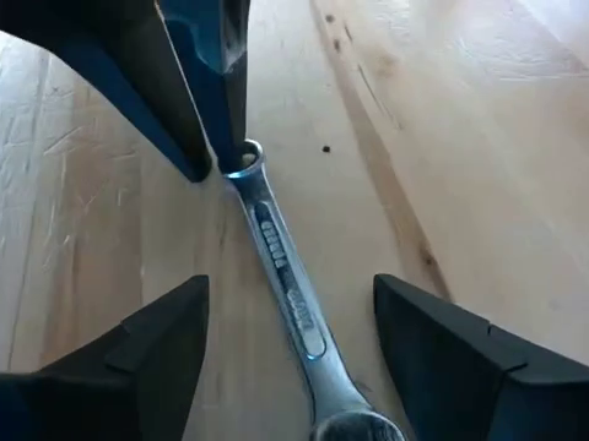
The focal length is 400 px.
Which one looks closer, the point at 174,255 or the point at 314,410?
the point at 314,410

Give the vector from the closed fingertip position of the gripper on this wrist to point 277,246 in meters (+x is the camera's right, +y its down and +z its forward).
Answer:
(-0.006, -0.012, 0.007)

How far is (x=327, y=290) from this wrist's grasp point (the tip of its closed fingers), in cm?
0.8

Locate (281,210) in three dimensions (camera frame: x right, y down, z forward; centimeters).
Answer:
(-0.4, -0.3, 12.5)

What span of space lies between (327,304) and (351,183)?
0.042 metres

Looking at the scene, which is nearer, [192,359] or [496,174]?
[192,359]

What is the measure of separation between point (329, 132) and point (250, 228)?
0.047 metres

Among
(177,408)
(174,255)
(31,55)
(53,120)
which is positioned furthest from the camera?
(31,55)

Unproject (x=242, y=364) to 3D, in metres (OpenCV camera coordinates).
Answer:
(-0.014, 0.037, 0.101)

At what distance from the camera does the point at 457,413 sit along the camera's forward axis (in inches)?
2.82

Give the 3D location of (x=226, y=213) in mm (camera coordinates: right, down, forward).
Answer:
(-22, -2, 125)

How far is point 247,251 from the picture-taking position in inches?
4.63

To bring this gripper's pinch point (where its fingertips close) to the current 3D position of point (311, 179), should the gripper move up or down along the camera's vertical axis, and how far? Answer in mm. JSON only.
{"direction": "up", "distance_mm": 33}

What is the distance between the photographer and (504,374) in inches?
2.39

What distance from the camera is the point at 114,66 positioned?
0.106 metres

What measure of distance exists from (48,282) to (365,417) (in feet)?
0.316

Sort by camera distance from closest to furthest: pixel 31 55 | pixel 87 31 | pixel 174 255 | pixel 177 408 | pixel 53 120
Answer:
pixel 177 408
pixel 87 31
pixel 174 255
pixel 53 120
pixel 31 55

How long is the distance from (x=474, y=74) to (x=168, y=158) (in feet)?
0.386

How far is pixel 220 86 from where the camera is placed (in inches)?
4.40

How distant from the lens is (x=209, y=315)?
10.7 cm

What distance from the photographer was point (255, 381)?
9.9 cm

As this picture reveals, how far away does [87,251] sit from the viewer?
11.8 cm

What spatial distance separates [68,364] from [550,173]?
141mm

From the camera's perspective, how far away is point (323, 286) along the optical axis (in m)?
0.112

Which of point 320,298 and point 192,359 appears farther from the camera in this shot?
point 320,298

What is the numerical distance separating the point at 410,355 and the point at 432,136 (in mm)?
81

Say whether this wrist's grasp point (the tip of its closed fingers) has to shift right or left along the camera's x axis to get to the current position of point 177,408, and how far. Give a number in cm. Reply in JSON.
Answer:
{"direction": "left", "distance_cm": 2.3}
